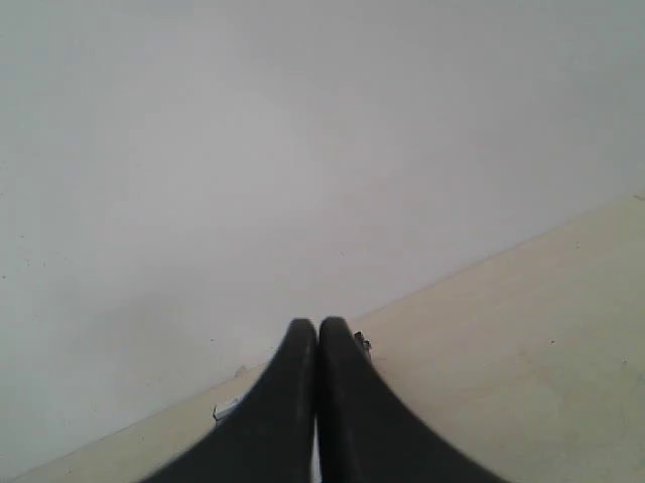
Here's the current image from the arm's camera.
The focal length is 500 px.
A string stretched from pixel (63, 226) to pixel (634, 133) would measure 76 centimeters.
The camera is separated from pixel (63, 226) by 68 centimeters.
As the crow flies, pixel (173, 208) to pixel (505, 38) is 47 centimeters.
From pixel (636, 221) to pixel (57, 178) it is 73 centimeters.
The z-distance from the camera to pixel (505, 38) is 61 centimeters.
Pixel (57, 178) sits 66 centimeters from the camera.
